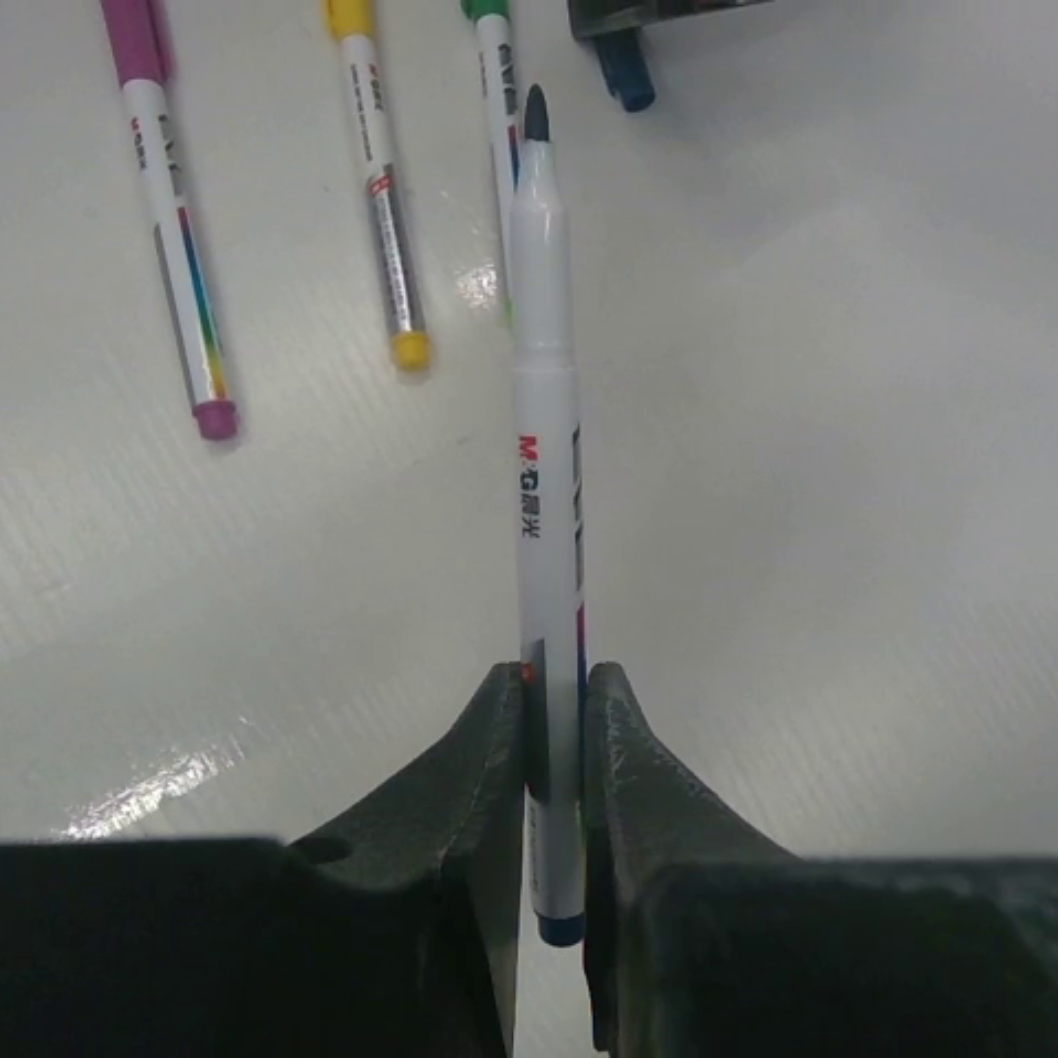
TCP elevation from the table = 9 cm
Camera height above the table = 23 cm
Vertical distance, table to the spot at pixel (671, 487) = 0 cm
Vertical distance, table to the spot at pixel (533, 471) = 12 cm
